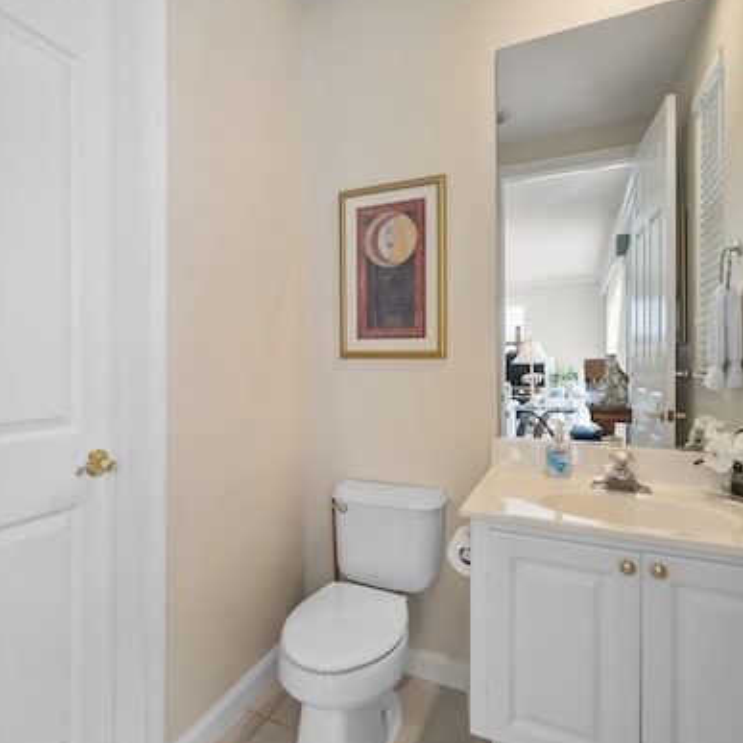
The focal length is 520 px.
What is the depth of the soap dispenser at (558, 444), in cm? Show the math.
Edges: (558, 418), (558, 477)
Physical span ≈ 18.7 cm
Apparent span = 477 - 418 = 59 px
Distance = focal length · physical span / apparent span = 520 · 18.7 / 59 = 164.8 cm
